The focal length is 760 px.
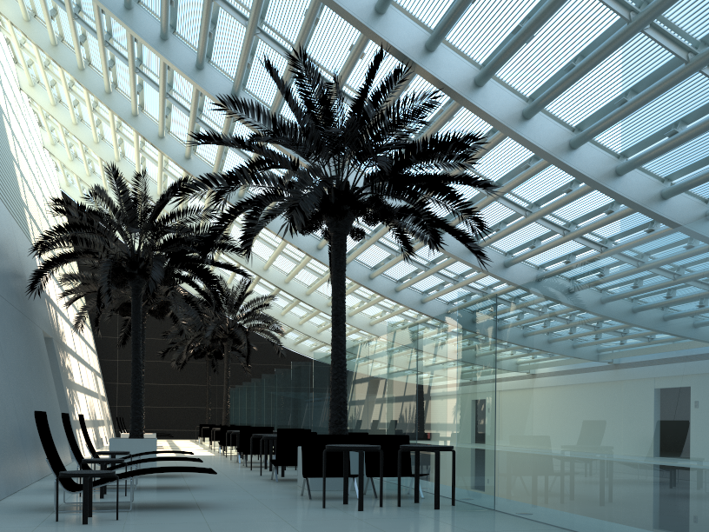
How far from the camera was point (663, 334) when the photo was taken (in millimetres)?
6240

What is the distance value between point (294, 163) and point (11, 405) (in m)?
5.87

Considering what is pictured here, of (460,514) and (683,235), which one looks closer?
(683,235)

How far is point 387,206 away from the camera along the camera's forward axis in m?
12.7

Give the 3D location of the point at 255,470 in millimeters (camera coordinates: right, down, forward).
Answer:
(-2119, 4290, 15594)

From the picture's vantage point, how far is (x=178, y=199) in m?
12.0

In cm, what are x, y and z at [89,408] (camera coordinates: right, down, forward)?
(-946, 498, 2649)

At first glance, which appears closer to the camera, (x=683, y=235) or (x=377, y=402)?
(x=683, y=235)

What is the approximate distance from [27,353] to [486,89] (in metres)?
9.85

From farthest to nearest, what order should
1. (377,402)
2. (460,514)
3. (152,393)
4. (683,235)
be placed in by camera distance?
(152,393), (377,402), (460,514), (683,235)

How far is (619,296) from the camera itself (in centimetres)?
690

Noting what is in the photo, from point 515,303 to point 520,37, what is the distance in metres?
4.56

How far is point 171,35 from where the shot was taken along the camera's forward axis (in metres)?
18.3

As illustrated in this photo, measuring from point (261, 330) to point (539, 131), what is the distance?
64.5ft

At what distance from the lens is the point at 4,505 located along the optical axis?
8.83 m

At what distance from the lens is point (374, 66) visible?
11933mm

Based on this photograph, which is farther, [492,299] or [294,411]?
[294,411]

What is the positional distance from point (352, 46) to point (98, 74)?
12352 millimetres

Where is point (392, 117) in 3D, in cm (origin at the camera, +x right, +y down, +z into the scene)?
(54, -206, 1145)

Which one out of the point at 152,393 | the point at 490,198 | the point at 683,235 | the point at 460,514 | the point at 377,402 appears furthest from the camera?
the point at 152,393

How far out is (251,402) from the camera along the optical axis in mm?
27901

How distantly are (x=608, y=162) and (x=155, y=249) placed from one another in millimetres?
10263

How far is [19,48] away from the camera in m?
26.6
